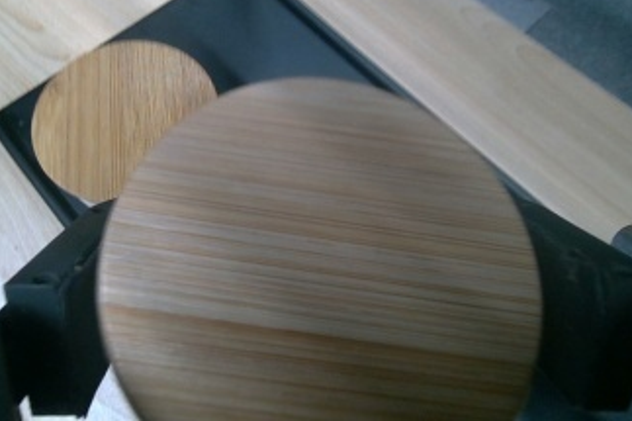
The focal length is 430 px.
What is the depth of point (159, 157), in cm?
7.4
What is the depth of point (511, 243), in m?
0.07
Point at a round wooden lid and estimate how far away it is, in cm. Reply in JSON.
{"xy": [319, 290], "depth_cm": 6.8}
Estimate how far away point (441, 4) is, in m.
0.43
